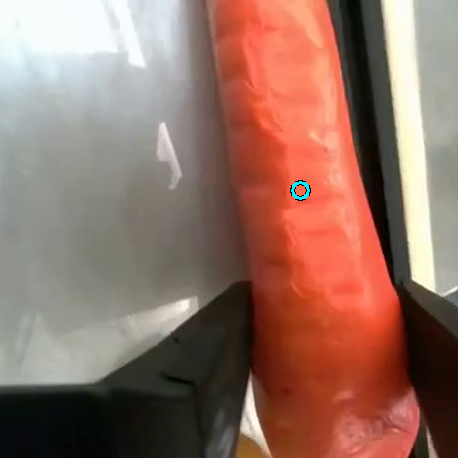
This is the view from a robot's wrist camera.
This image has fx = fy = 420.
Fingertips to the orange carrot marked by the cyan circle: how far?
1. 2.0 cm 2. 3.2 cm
2.
